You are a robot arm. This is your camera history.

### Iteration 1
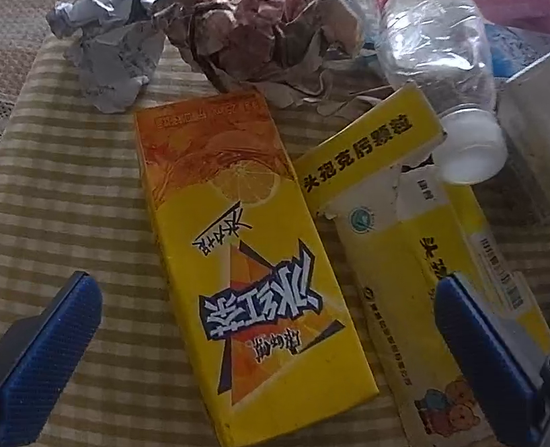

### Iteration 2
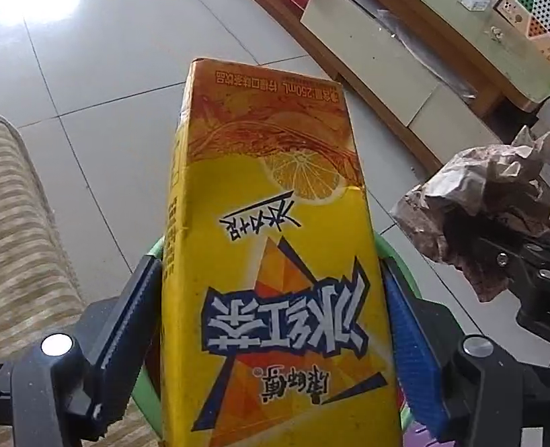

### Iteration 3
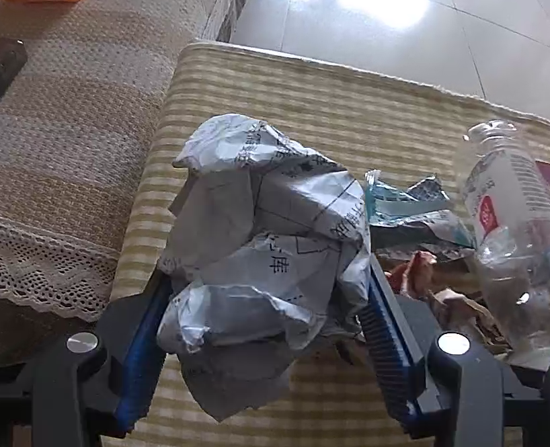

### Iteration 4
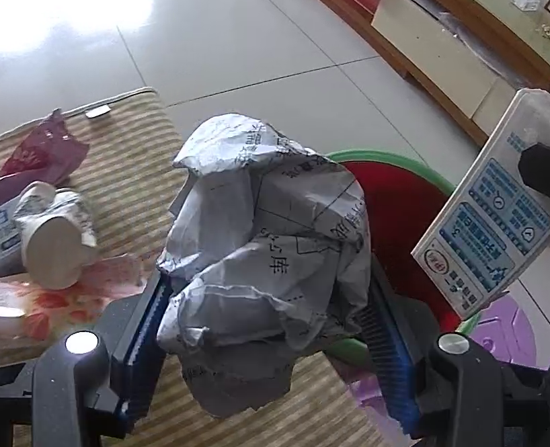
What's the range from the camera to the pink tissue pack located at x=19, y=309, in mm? 223
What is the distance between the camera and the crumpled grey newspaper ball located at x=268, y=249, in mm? 91
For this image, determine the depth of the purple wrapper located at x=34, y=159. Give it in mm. 319
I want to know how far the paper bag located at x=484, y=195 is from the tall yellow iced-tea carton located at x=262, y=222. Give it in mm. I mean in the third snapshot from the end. 101
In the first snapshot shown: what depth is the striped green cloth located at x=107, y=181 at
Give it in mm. 182
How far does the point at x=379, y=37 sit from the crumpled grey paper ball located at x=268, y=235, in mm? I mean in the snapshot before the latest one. 1130
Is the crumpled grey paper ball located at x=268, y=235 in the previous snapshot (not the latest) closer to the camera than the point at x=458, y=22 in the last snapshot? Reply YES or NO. YES
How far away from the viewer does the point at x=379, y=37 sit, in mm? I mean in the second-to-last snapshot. 1052
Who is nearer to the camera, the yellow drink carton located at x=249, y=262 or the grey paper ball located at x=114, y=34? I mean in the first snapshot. yellow drink carton
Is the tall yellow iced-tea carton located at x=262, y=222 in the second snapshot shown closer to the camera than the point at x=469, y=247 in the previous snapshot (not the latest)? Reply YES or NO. YES
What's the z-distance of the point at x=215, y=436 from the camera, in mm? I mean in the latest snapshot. 263
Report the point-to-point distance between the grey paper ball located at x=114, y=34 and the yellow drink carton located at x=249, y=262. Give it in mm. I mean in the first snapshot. 124
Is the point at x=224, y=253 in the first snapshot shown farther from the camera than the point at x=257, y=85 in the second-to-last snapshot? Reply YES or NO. NO
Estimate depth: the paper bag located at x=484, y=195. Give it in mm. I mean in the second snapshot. 153
